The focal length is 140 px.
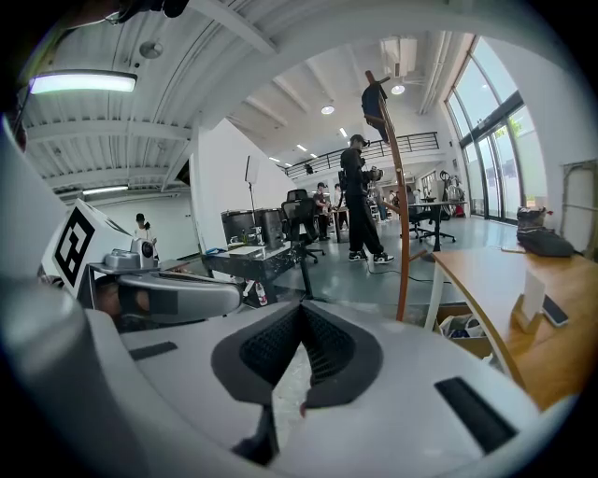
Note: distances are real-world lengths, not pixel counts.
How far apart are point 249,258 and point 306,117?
6.564 meters

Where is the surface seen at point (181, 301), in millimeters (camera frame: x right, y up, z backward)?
(-86, -48, -78)

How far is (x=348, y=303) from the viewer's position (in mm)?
1114

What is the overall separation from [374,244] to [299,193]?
1250 millimetres

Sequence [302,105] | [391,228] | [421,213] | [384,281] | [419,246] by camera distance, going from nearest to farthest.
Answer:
[384,281], [419,246], [421,213], [391,228], [302,105]

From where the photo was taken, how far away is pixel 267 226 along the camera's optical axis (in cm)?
302.2

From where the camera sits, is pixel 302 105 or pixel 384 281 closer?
pixel 384 281

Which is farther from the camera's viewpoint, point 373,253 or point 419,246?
point 419,246

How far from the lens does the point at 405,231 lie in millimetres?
510

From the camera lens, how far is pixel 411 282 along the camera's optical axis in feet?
3.692

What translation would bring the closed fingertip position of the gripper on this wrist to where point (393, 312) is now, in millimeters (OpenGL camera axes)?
(745, -570, -820)

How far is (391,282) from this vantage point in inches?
48.30

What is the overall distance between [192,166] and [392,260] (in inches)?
151.94

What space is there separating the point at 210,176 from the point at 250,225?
1076 millimetres

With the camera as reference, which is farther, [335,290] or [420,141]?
[420,141]

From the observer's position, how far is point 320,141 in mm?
5831

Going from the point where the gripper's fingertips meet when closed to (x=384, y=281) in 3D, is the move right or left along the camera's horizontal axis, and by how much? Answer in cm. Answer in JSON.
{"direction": "right", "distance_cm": 84.7}

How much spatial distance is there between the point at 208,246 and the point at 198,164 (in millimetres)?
1197

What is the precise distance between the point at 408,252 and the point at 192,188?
334.2cm

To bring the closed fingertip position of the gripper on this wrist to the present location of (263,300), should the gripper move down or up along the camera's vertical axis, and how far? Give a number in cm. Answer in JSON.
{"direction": "down", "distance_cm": 52.2}

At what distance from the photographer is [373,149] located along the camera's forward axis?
5247mm

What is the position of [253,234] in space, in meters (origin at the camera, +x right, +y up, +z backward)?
(-0.493, -0.002, -1.408)

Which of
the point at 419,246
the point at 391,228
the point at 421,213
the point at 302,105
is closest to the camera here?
the point at 419,246

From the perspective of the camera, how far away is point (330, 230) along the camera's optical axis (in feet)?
15.134

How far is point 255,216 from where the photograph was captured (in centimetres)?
265.6

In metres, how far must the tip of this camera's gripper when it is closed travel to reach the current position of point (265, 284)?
0.800

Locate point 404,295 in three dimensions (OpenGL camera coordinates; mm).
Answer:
(488, -291, -555)
